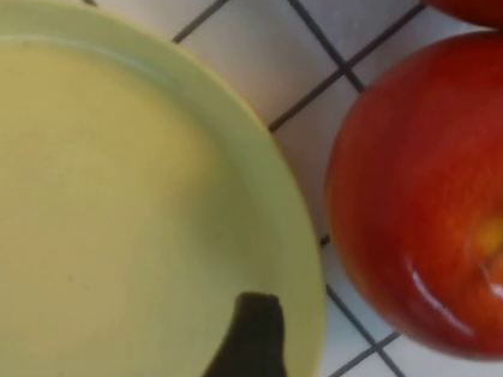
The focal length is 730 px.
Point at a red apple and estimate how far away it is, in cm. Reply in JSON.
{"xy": [472, 172], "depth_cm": 15.3}
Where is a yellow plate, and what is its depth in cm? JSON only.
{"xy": [69, 202], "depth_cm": 23.2}
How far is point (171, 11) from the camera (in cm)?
22.1
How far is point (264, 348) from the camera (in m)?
0.091
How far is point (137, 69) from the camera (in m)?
0.220
